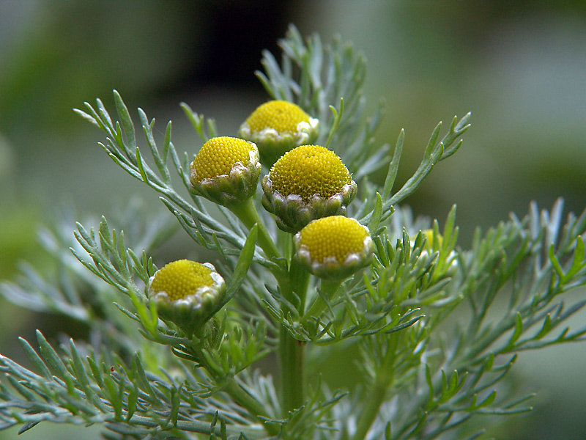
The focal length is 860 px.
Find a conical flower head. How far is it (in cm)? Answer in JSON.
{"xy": [307, 187], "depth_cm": 6.9}
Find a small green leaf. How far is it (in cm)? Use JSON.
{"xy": [393, 166], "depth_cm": 6.9}
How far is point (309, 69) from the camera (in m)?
0.093
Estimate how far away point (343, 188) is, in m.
0.069
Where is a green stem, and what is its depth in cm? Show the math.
Position in the image: (291, 343)
Opposite edges: (286, 416), (294, 259)
Size in pixels = √((294 - 286)² + (416 - 259)²) = 157 px
Real size ≈ 1.4 cm
Distance from the camera = focal length · real size / size in pixels = 860 · 1.4 / 157 = 7.7 cm
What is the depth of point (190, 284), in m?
0.066
